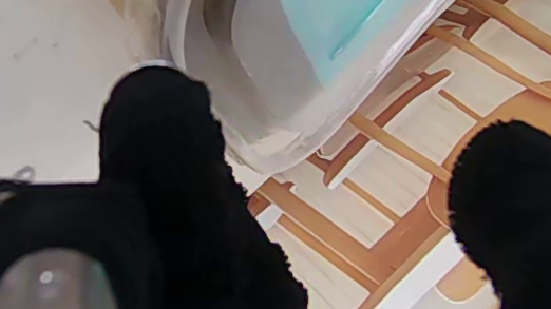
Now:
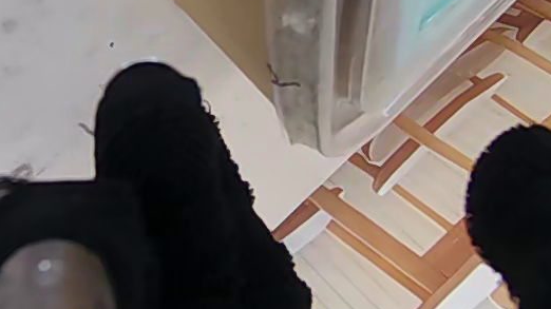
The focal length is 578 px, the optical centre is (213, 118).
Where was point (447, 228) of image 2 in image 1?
[394, 220]
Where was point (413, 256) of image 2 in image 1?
[361, 249]
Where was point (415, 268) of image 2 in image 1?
[363, 260]
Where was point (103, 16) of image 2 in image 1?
out of view
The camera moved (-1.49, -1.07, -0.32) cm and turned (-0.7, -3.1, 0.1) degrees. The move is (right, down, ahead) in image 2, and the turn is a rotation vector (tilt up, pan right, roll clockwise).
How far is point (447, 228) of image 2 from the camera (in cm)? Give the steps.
Match in image 1: (394, 220)
Lens distortion: small
Without the rotation = (394, 220) rotated by (0.7, 3.1, -0.1) degrees = (429, 214)
Disparity in x = 429 − 447 = -18 px
Pixels from centre = 429 − 213 = 216 px
Depth = (focal length × move right − pixels from centre × move ahead) ÷ disparity = (578 × (-1.49) − 216 × (-0.32)) ÷ (-18) = (-861.22 − (-69.12)) ÷ (-18) = -792.1 ÷ (-18) = 44.0 cm
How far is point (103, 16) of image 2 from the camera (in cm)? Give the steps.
Match in image 1: out of view, so can't triangulate
Depth ≈ 16.1 cm
